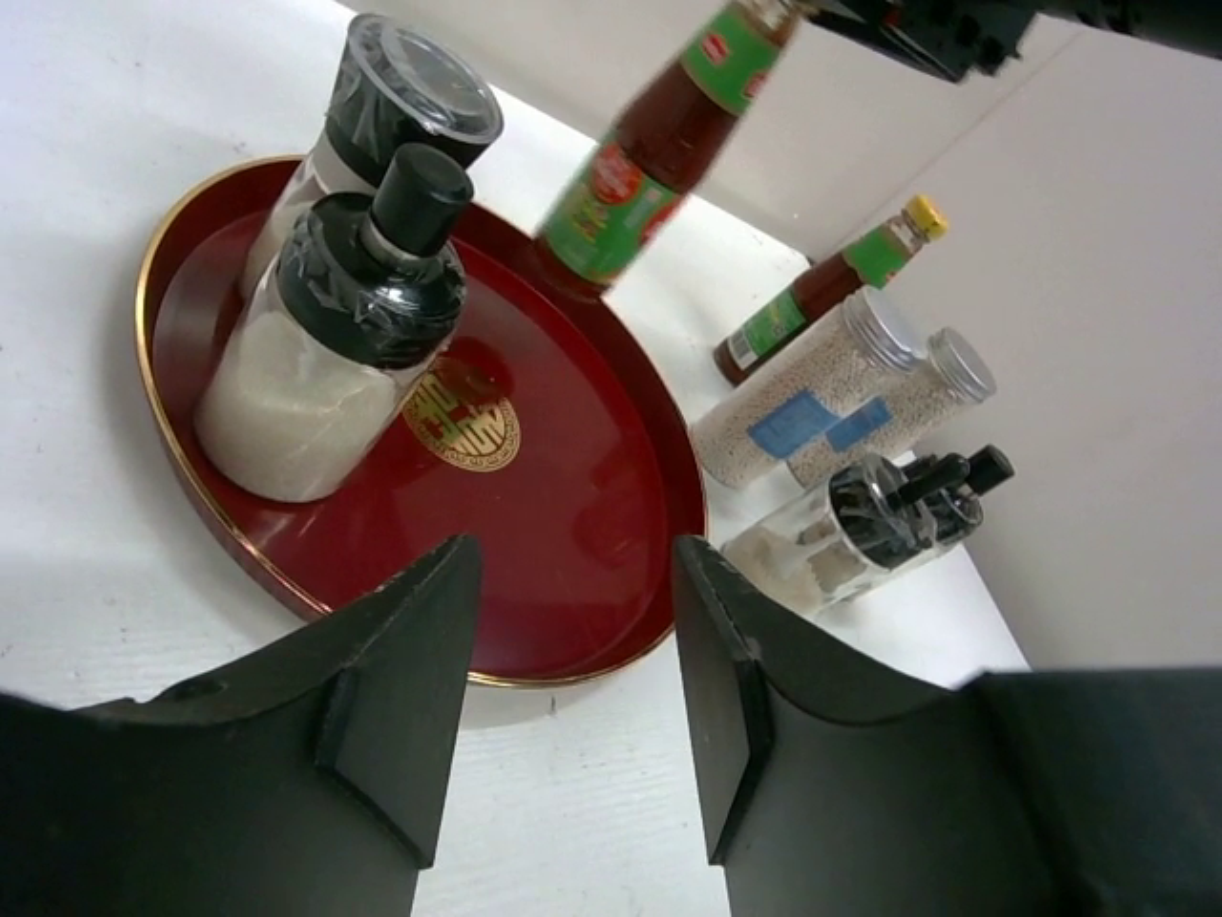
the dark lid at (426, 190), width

Looks like 0.023 m.

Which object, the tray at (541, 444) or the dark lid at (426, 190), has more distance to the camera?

That would be the tray.

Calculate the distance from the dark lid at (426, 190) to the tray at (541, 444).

Roughly 0.209 m in a straight line.

